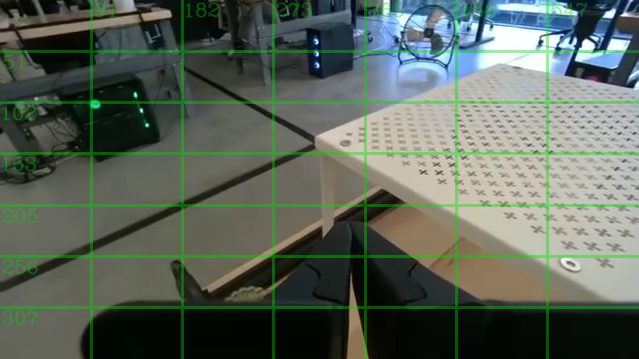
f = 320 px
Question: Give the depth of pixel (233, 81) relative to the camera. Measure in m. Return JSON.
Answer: {"value_m": 3.59}

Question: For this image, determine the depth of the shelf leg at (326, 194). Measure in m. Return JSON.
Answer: {"value_m": 0.34}

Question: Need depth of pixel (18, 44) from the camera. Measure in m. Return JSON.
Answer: {"value_m": 1.96}

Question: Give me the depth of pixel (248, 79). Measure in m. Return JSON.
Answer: {"value_m": 3.63}

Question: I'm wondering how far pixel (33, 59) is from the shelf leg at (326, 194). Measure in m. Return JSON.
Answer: {"value_m": 2.68}

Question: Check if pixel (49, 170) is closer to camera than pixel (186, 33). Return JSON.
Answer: {"value": true}

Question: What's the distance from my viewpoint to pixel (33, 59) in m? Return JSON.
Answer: {"value_m": 2.07}

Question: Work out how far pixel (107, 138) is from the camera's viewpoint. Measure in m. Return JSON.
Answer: {"value_m": 2.29}

